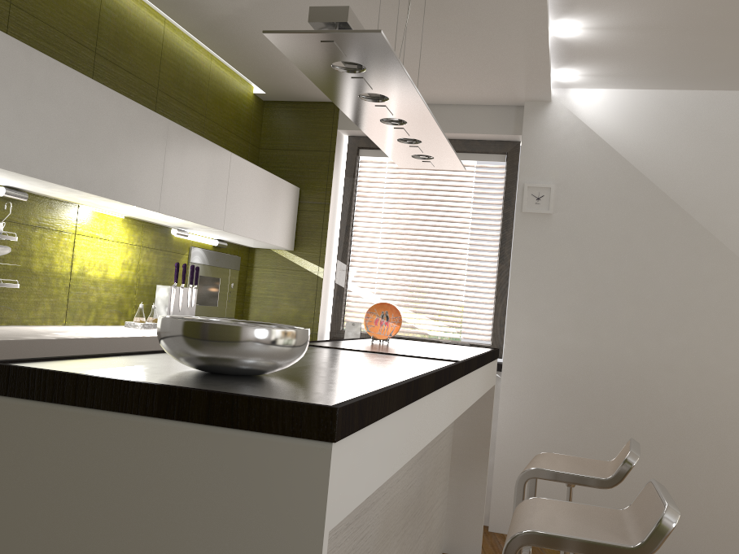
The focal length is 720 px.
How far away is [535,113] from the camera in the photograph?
14.7ft

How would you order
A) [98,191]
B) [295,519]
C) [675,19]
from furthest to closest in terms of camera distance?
[675,19] → [98,191] → [295,519]

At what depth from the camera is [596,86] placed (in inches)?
171

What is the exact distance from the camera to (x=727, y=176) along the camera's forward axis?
4170mm

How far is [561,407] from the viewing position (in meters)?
4.32

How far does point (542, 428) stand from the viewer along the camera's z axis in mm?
4345

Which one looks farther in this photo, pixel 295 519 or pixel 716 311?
pixel 716 311

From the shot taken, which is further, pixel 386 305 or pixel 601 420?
pixel 601 420

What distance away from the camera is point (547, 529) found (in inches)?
76.1

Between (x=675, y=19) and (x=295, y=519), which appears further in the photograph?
(x=675, y=19)

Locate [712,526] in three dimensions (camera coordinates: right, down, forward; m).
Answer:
(1.95, 1.42, 4.07)

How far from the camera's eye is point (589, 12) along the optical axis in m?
3.34

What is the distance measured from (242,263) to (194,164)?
146 centimetres

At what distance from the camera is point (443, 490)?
375 cm

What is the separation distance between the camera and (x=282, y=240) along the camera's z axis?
4.73 m

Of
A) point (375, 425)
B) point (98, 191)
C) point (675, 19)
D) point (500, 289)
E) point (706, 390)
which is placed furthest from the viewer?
point (500, 289)

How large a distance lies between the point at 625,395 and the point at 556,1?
7.49ft

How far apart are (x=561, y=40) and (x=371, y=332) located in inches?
70.9

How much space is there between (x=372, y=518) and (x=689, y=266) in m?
2.80

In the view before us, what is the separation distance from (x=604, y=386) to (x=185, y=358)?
3.40m

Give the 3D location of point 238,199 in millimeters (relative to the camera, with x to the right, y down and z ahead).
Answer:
(-732, -434, 4064)

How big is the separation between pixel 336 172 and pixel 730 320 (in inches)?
104

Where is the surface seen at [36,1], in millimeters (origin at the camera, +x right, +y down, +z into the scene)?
(-1337, -1107, 2921)
